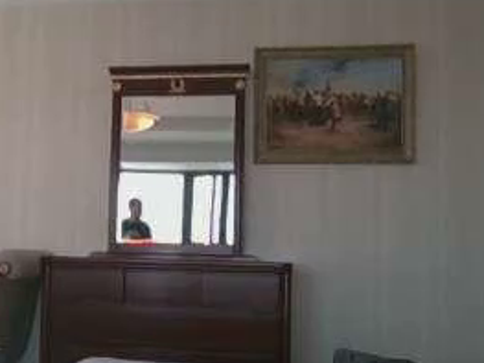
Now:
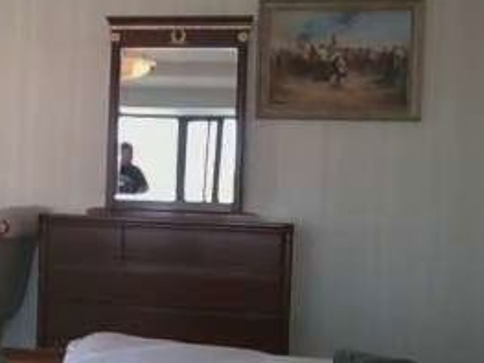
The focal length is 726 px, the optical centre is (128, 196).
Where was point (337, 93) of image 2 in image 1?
[333, 137]
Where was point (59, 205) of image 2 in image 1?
[62, 250]
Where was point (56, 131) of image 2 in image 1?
[59, 178]
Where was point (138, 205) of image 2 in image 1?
[139, 248]
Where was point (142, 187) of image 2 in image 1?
[147, 237]
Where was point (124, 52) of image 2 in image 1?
[126, 102]
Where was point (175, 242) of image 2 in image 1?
[176, 283]
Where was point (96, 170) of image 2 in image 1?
[98, 215]
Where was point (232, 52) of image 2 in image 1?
[230, 100]
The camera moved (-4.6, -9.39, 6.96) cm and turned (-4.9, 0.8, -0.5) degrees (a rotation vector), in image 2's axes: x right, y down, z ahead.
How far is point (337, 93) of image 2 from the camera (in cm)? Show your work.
Same point in image 1: (333, 137)
Lens distortion: small
With the camera's turn undone = (333, 137) rotated by (4.9, -0.8, 0.5) degrees = (325, 76)
Shift in y = 76 − 93 = -17 px
Pixels from centre = 76 − 196 = -120 px
Depth = (focal length × move down − pixels from centre × move ahead) ÷ shift = (726 × (-9.39) − (-120) × 6.96) ÷ (-17) = (-6817.14 − (-835.2)) ÷ (-17) = -5981.94 ÷ (-17) = 351.9 cm
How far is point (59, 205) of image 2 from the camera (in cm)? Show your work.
Same point in image 1: (62, 250)
Lens distortion: small
With the camera's turn undone = (62, 250) rotated by (4.9, -0.8, 0.5) degrees = (52, 187)
Shift in y = 187 − 205 = -18 px
Pixels from centre = 187 − 196 = -9 px
Depth = (focal length × move down − pixels from centre × move ahead) ÷ shift = (726 × (-9.39) − (-9) × 6.96) ÷ (-18) = (-6817.14 − (-62.64)) ÷ (-18) = -6754.5 ÷ (-18) = 375.2 cm
